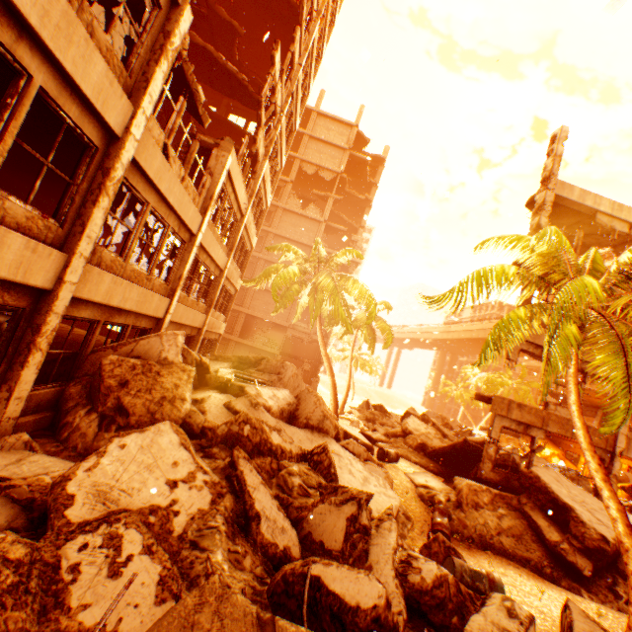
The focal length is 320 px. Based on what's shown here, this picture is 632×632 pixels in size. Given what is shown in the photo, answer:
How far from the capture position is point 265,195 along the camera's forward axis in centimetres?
1977

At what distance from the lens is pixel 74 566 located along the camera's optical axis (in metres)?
3.09

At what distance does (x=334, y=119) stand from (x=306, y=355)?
29.5 m

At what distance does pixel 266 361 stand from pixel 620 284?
10.5m

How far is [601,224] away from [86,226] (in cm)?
1774

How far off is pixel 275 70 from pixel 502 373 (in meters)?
48.8

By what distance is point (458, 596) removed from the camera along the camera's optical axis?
4.00 meters

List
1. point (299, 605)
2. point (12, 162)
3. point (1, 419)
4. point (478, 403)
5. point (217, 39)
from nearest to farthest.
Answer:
point (299, 605)
point (1, 419)
point (12, 162)
point (217, 39)
point (478, 403)

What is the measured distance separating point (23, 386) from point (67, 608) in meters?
4.03

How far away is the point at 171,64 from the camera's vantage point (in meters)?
6.42

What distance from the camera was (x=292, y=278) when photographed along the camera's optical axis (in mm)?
18172

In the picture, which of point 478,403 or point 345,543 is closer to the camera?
point 345,543

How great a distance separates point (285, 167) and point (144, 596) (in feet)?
135

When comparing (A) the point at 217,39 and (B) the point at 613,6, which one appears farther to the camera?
(A) the point at 217,39

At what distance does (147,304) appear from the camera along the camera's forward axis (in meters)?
8.98

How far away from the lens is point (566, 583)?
7.96 metres

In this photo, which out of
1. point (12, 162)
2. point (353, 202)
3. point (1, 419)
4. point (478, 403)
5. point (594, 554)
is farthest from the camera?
point (478, 403)

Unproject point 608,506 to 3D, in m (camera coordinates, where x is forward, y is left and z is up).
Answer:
(6.59, -6.11, -3.96)

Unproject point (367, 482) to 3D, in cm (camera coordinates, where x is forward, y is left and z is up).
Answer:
(870, -143, -458)

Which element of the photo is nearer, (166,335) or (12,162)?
(166,335)

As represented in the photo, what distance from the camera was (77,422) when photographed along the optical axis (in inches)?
238

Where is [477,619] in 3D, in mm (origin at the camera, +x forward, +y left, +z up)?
(3584, -1831, -3444)

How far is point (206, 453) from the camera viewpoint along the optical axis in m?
5.60
